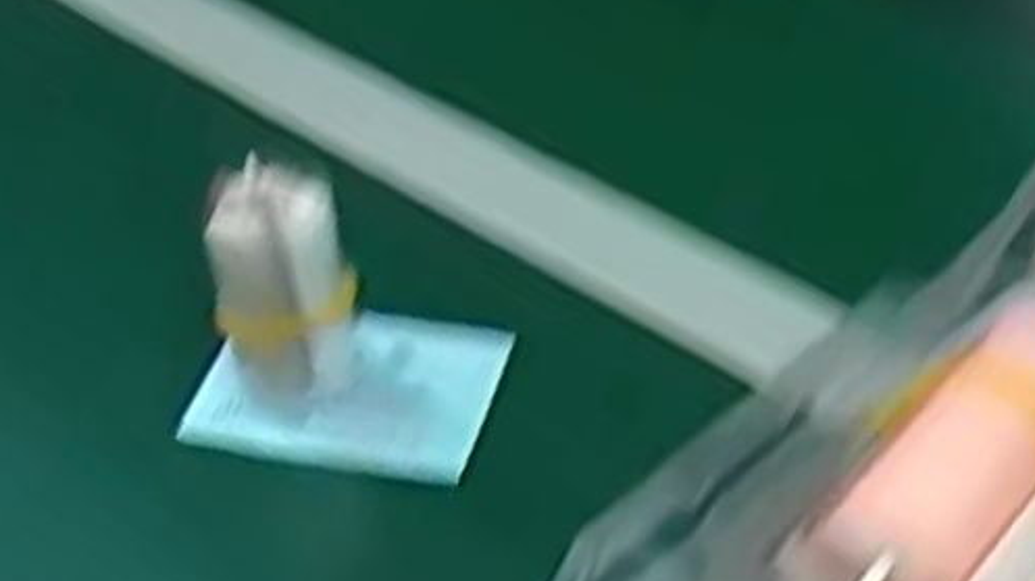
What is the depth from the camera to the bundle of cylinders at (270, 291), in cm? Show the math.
Edge pixels: (250, 153), (289, 398)
Real size across the line of sight ≈ 6.9 cm
Apparent size = sqrt((289 - 250)^2 + (398 - 153)^2) = 248 px
Focal length ≈ 1610 px
Depth = focal length * real size / apparent size = 1610 * 6.9 / 248 = 44.8 cm
